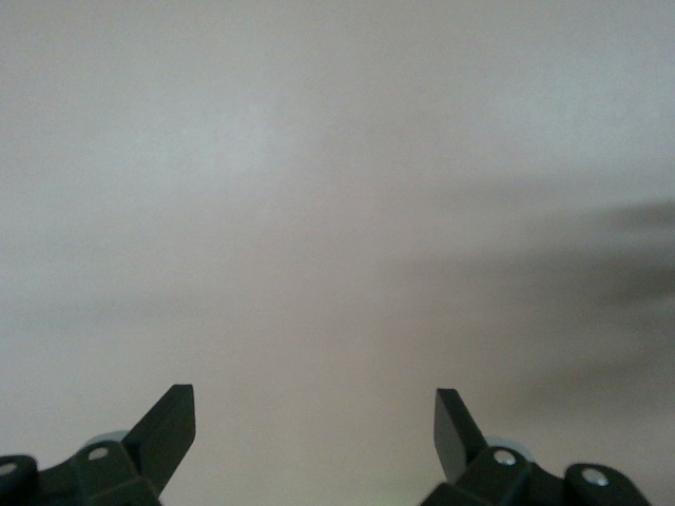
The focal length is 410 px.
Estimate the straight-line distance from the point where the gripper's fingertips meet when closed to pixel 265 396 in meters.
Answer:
0.443

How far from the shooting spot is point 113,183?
51.9cm

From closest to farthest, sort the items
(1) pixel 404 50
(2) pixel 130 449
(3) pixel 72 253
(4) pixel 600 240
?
(2) pixel 130 449 < (1) pixel 404 50 < (4) pixel 600 240 < (3) pixel 72 253

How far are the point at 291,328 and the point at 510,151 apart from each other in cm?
35.6

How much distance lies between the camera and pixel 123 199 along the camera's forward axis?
1.717 feet

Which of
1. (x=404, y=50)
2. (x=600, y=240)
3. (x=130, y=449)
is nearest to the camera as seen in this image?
(x=130, y=449)

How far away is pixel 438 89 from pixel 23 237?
22.35 inches

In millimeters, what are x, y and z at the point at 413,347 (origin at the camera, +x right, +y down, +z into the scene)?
(98, 120, 548)

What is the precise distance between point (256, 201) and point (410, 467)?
0.434m

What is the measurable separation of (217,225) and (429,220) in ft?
0.883

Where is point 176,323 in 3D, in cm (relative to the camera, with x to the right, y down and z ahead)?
(-22.4, 9.0, 55.7)

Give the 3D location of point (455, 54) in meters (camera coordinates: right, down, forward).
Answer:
(0.132, -0.234, 0.467)

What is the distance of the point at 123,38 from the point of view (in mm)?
481

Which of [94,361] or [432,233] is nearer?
[432,233]

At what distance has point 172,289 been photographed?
54.7 centimetres

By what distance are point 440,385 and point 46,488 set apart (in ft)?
1.694

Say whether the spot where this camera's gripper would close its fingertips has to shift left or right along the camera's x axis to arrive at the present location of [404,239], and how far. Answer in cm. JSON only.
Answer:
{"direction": "right", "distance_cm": 9.1}

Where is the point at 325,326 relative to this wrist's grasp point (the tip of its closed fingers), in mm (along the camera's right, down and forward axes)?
(-10, 30, 383)

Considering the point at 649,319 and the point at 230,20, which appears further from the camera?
the point at 649,319

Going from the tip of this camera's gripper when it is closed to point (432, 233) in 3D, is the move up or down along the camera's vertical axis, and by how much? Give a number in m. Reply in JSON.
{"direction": "up", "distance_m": 0.092}

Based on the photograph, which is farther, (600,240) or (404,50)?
(600,240)

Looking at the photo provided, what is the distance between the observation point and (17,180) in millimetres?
524

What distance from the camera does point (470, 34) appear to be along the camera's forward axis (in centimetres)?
46.2

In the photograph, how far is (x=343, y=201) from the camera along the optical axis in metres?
0.510

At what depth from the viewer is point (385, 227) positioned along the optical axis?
0.515 m

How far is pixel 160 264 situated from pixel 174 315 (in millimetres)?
73

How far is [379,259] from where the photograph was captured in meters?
0.524
